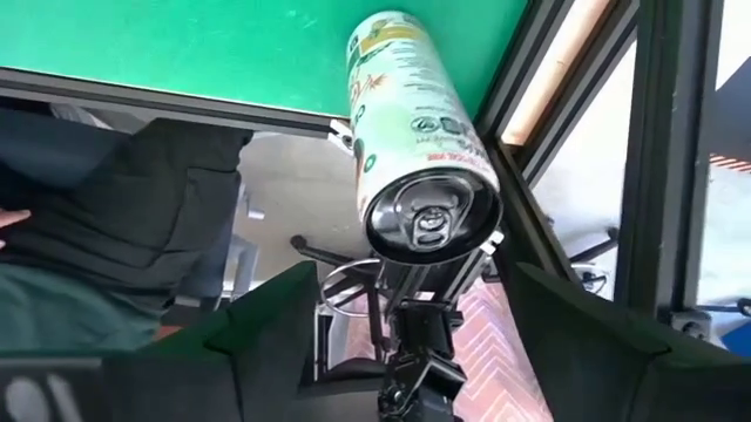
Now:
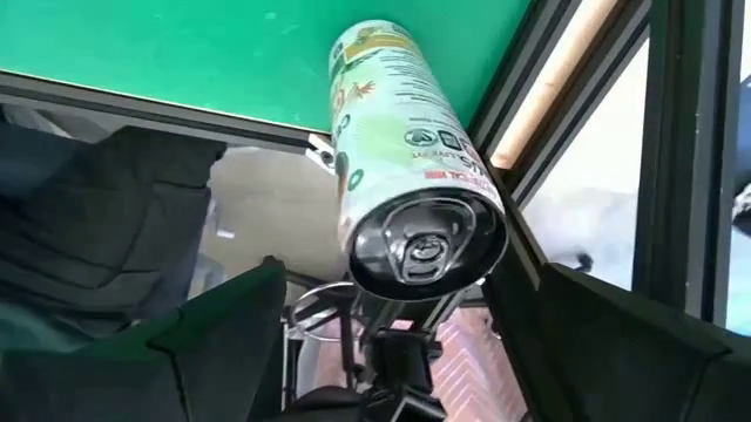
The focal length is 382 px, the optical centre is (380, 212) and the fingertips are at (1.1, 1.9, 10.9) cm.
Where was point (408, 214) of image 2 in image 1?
[414, 190]
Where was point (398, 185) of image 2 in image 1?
[405, 167]
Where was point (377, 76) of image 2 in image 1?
[388, 69]
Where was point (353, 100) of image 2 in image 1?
[368, 91]
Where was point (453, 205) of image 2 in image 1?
[452, 182]
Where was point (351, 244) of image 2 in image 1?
[367, 217]
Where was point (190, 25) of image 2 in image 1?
[214, 24]
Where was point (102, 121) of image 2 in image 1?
[138, 113]
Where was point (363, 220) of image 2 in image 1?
[376, 198]
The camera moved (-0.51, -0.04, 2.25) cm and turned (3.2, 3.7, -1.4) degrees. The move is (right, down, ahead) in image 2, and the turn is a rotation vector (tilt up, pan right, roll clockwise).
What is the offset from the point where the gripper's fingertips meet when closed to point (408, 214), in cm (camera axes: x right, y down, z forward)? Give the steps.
Match in image 1: (414, 190)
Lens distortion: small
With the camera's turn undone = (414, 190) rotated by (-3.2, -3.7, 1.4) degrees = (389, 212)
Disparity in x = 389 - 408 = -19 px
Pixels from centre = 389 - 380 = 9 px
Depth = (focal length * move right - pixels from centre * move ahead) / disparity = (382 * (-0.51) - 9 * 2.25) / (-19) = (-194.82 - 20.25) / (-19) = -215.07 / (-19) = 11.3 cm
Right of the camera = (x - centre x) * depth / focal length = (408 - 380) * 11.3 / 382 = 0.8 cm
Down from the camera = (y - centre y) * depth / focal length = (214 - 212) * 11.3 / 382 = 0.1 cm
Offset = (right, down, depth) - fingertips = (0.8, 0.1, 11.3) - (1.1, 1.9, 10.9) = (-0.3, -1.8, 0.4) cm
Between the fingers? maybe
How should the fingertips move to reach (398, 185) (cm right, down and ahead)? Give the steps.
Match in image 1: (405, 167)
Lens distortion: small
With the camera's turn undone = (405, 167) rotated by (-3.2, -3.7, 1.4) degrees = (381, 189)
Disparity in x = 381 - 398 = -17 px
Pixels from centre = 381 - 380 = 1 px
Depth = (focal length * move right - pixels from centre * move ahead) / disparity = (382 * (-0.51) - 1 * 2.25) / (-17) = (-194.82 - 2.25) / (-17) = -197.07 / (-17) = 11.6 cm
Right of the camera = (x - centre x) * depth / focal length = (398 - 380) * 11.6 / 382 = 0.5 cm
Down from the camera = (y - centre y) * depth / focal length = (185 - 212) * 11.6 / 382 = -0.8 cm
Offset = (right, down, depth) - fingertips = (0.5, -0.8, 11.6) - (1.1, 1.9, 10.9) = (-0.6, -2.7, 0.7) cm
Between the fingers? no
